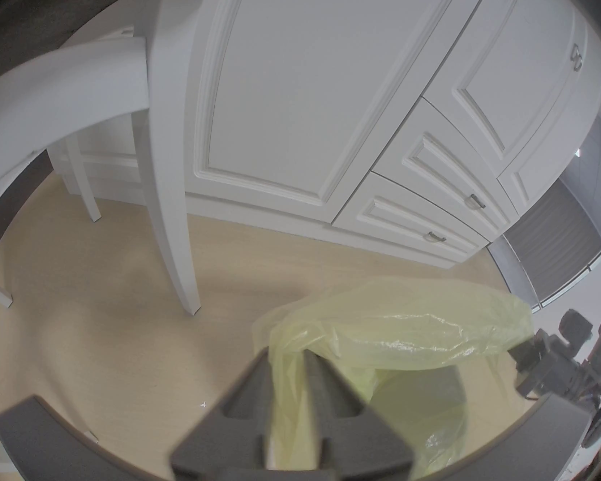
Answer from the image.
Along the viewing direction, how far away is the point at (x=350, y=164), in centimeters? 37.2 cm
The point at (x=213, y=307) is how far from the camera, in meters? 0.336 m
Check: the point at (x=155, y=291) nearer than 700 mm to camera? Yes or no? yes
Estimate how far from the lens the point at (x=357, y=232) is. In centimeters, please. 56.0 cm
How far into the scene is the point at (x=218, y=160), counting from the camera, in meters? 0.339 m
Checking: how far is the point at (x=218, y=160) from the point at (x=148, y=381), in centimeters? 42.9 cm
